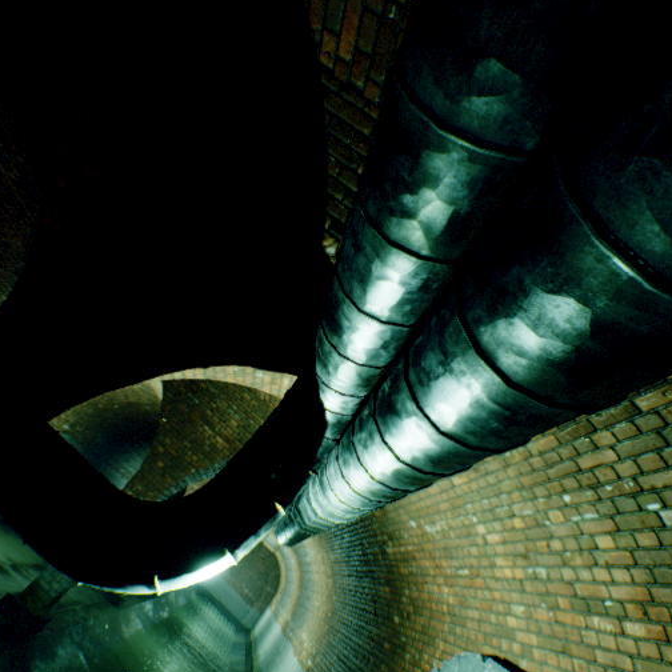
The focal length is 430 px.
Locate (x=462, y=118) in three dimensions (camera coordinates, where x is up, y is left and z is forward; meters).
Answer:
(0.60, -0.35, 1.20)

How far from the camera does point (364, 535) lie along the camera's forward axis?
24.3 feet

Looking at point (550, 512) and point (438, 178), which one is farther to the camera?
point (550, 512)

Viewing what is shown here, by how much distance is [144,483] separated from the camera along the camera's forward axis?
284 inches

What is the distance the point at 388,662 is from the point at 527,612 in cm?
375

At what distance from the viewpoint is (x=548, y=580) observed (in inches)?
123

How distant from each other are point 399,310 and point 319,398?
1.37m

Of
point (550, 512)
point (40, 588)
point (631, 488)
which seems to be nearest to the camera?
point (631, 488)

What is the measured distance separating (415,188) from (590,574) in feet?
9.14

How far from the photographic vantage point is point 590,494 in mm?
2613

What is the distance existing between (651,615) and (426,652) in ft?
11.8

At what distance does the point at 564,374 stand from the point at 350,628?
9388mm

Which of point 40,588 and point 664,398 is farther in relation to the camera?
point 40,588

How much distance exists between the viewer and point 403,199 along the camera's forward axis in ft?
4.92

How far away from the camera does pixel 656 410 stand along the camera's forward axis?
2.07 meters

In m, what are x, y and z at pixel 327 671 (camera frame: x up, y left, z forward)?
(-6.79, 0.17, 8.47)

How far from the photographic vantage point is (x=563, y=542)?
2.92 m

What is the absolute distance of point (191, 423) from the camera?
289 inches

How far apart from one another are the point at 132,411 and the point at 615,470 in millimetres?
15059

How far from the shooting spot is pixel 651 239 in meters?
0.77

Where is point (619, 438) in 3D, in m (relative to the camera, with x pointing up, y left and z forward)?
(-0.55, -1.54, 2.30)

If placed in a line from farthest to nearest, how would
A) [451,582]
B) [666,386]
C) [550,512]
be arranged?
[451,582] > [550,512] > [666,386]

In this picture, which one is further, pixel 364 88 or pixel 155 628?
pixel 155 628
